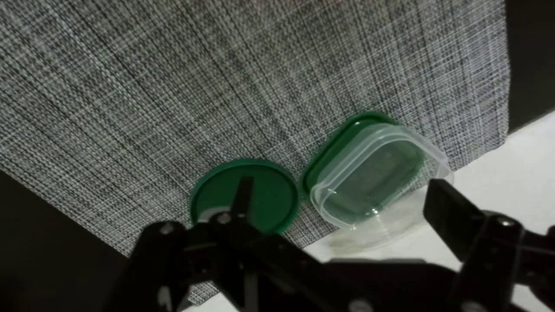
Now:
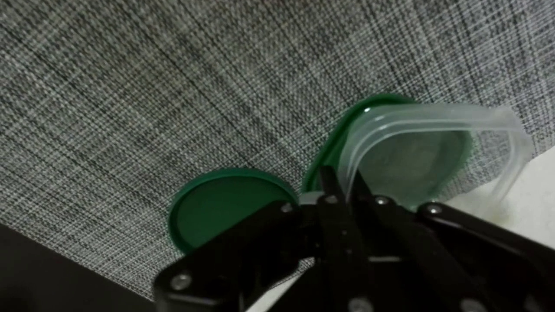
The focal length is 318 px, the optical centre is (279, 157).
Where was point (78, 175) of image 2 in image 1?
[122, 157]
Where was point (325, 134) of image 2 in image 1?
[324, 135]
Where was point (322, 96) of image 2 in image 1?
[326, 105]
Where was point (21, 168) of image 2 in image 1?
[74, 149]
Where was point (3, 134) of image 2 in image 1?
[68, 118]
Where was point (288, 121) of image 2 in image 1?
[299, 123]
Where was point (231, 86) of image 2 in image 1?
[261, 92]
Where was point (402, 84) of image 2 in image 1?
[384, 101]
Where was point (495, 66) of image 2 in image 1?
[447, 93]
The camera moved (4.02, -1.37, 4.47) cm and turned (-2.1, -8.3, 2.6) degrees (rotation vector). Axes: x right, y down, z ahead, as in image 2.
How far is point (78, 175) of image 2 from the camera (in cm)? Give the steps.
Match in image 1: (122, 157)
Lens distortion: small
Corrected for the turn = (122, 157) rotated by (2.1, 8.3, -2.6) degrees = (176, 151)
Disparity in x = 176 - 78 = 98 px
Pixels from centre = 176 - 279 = -103 px
Depth = (focal length · move right - pixels from centre · move ahead) / disparity = (318 · 4.02 - (-103) · 4.47) / 98 = (1278.36 - (-460.41)) / 98 = 1738.77 / 98 = 17.7 cm
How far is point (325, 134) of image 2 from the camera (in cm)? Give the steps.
Match in image 1: (324, 135)
Lens distortion: small
Corrected for the turn = (324, 135) rotated by (2.1, 8.3, -2.6) degrees = (371, 119)
Disparity in x = 371 - 325 = 46 px
Pixels from centre = 371 - 279 = 92 px
Depth = (focal length · move right - pixels from centre · move ahead) / disparity = (318 · 4.02 - 92 · 4.47) / 46 = (1278.36 - 411.24) / 46 = 867.12 / 46 = 18.9 cm
